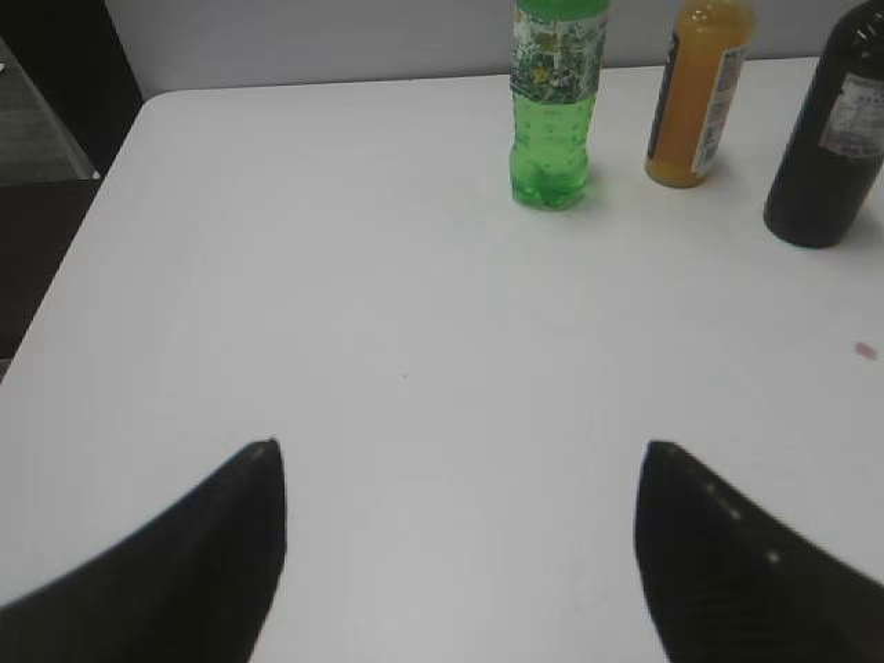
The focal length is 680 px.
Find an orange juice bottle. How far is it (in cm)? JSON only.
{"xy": [702, 94], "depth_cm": 48.1}
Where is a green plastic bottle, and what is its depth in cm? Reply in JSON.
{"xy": [555, 104], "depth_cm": 47.3}
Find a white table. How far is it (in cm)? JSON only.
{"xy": [346, 278], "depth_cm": 49.8}
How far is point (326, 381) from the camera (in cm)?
43.3
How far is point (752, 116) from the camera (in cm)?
61.2
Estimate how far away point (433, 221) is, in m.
0.538
